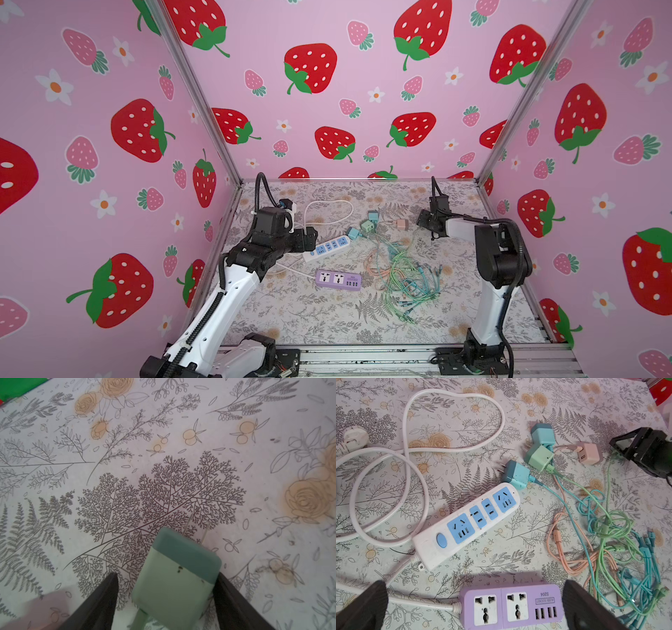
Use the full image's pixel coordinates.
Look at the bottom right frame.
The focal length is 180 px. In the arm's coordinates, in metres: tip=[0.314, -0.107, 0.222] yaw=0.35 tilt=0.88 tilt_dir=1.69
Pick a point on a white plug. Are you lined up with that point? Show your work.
White plug: at (355, 436)
Spot straight below the gripper: (441, 569)
Gap right in the image ≈ -0.145 m
Gap up in the image ≈ 0.175 m
Image right, in the arm's axes = (cos(yaw), sin(yaw)) = (cos(0.35), sin(0.35)) = (0.939, 0.343)
Image up, in the arm's axes = (-sin(yaw), cos(yaw)) = (-0.343, 0.939)
Move = gap right × image right + gap up × image up = -0.145 × (0.939, 0.343) + 0.175 × (-0.343, 0.939) = (-0.196, 0.115) m
Target = tip + move = (0.314, -0.107) + (-0.196, 0.115) = (0.118, 0.008) m
Distance to move = √((-0.196)² + 0.115²) = 0.227 m
Lined up (within 0.02 m)? 0.227 ≥ 0.02, so no
